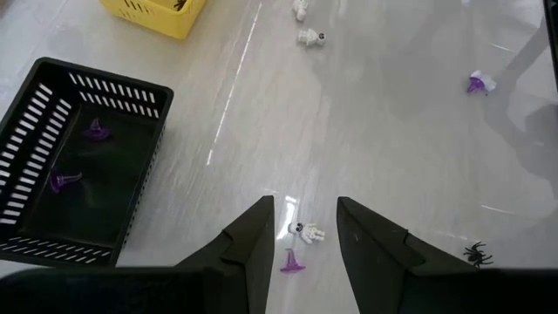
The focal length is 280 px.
Sweeping across the image from its right edge, which of the black spider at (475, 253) or the white skeleton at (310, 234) would the gripper draw level with first?
the black spider
If a tool must reach the white skeleton from the side not facing the black spider, is that left or right, from the camera's view?
left
